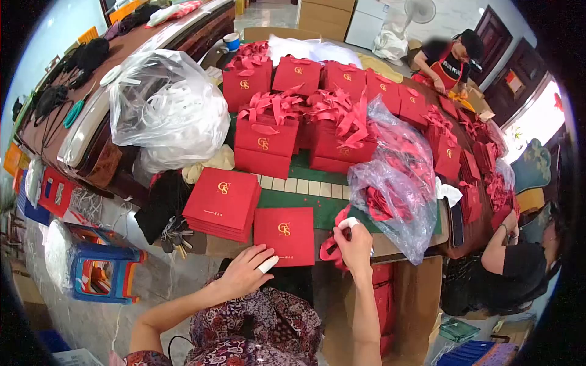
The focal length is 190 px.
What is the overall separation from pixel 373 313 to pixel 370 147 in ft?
1.296

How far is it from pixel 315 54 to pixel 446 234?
83.3cm

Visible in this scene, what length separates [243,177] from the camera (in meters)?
0.437

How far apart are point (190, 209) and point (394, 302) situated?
2.962 feet

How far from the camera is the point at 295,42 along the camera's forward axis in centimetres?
63.4

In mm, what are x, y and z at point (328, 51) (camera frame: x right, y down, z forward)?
(185, -544, 637)

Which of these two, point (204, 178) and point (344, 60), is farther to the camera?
point (344, 60)

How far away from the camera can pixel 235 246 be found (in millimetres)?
491

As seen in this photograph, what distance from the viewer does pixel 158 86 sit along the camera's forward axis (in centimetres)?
38.4

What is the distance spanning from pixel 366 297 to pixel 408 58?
2.972 meters

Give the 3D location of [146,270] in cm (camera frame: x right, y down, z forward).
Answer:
(-74.4, 47.9, 72.6)

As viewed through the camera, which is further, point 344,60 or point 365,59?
point 365,59

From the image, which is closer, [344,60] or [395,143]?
[395,143]

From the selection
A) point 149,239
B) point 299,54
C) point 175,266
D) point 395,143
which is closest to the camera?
point 149,239

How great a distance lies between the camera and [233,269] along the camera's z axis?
352mm

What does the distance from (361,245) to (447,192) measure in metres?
0.455

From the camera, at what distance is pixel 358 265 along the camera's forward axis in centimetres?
33.4

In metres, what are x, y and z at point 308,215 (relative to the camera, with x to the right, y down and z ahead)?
(0.057, 0.080, 0.445)

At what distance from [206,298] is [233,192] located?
24.8cm

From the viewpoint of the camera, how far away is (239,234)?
37.3 cm

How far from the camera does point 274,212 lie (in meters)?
0.444

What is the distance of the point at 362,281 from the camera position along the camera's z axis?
325mm

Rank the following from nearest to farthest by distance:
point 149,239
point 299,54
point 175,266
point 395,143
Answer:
point 149,239
point 395,143
point 299,54
point 175,266
